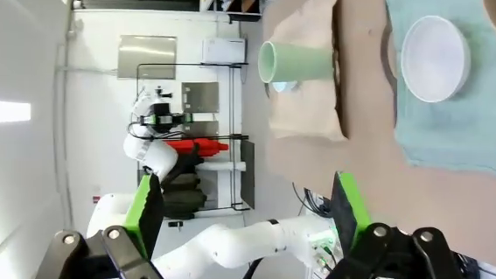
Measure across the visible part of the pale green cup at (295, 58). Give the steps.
Physical size ~ 7.7 cm
Edges: (295, 45), (295, 80)
Apparent size = 80 - 45 = 35 px
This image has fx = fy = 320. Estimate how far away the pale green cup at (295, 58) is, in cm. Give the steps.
Distance = focal length * physical size / apparent size = 320 * 7.7 / 35 = 70.4 cm
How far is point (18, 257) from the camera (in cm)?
217.4
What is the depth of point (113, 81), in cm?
407.5
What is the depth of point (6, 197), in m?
2.192
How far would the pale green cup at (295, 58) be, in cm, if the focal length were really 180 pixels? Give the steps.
Distance = focal length * physical size / apparent size = 180 * 7.7 / 35 = 39.6 cm
